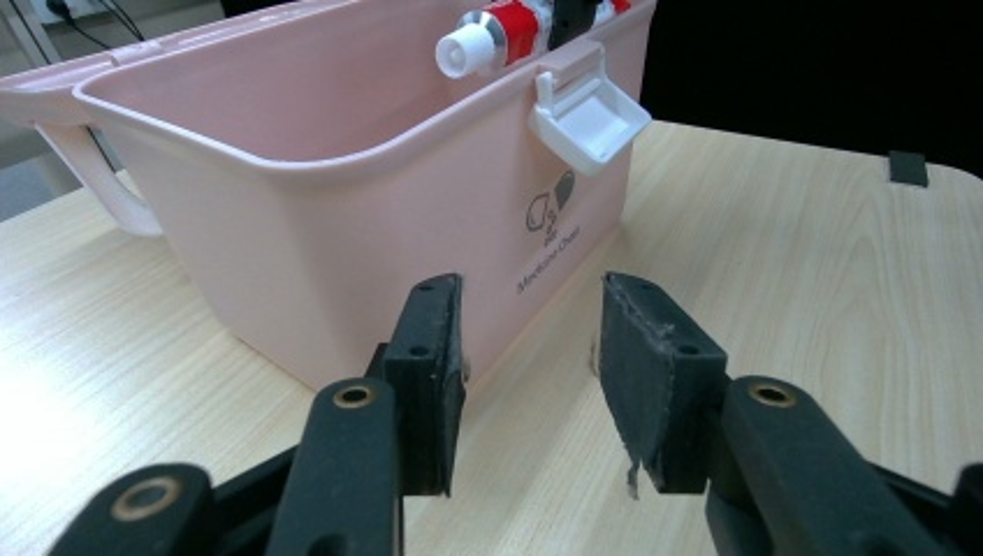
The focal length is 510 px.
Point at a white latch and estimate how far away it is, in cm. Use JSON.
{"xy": [587, 121], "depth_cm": 17.9}
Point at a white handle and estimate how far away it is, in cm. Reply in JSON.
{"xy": [70, 137], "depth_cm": 25.5}
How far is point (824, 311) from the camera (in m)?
0.25
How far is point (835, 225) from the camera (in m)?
0.31
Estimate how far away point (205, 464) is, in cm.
20.5
